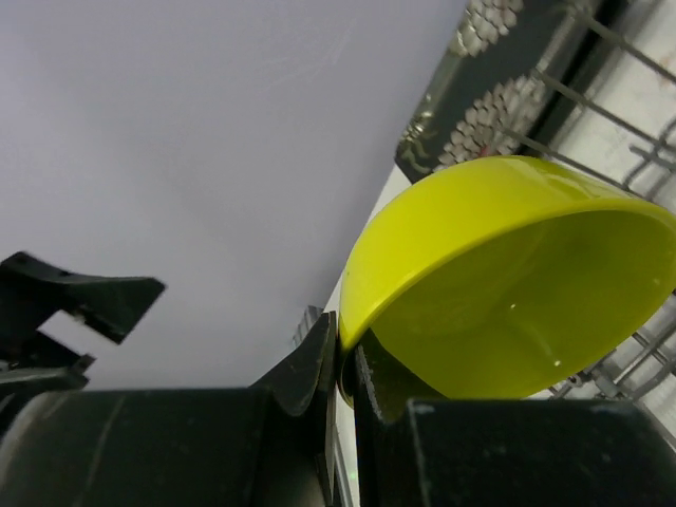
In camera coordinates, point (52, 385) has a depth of 21.0 centimeters.
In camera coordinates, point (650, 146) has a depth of 24.2 centimeters.
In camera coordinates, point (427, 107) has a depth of 45.4 centimeters.
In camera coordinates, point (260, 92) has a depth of 53.2 centimeters.
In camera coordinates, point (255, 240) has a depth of 64.0 centimeters.
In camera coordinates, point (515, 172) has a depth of 11.2 centimeters.
